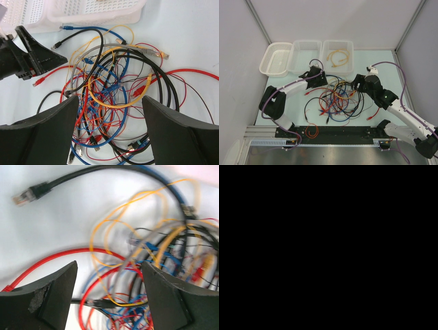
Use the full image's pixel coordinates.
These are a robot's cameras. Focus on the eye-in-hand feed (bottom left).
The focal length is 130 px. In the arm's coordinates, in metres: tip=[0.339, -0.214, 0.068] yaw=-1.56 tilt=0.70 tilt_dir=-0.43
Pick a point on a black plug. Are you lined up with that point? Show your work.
Black plug: at (34, 192)
Spot straight below the gripper: (97, 252)
Offset right in the image ≈ -0.070 m
Offset up in the image ≈ 0.078 m
Image right, in the arm's axes = (cos(yaw), sin(yaw)) = (cos(-1.56), sin(-1.56)) = (0.011, -1.000)
Image up, in the arm's axes = (-sin(yaw), cos(yaw)) = (1.000, 0.011)
Move = offset right · image right + offset up · image up = -0.070 · (0.011, -1.000) + 0.078 · (1.000, 0.011) = (0.077, 0.071) m
Target = tip + move = (0.339, -0.214) + (0.077, 0.071) = (0.416, -0.143) m
Distance to move = √(0.077² + 0.071²) = 0.105 m
Lined up (within 0.02 m)? 0.105 ≥ 0.02, so no
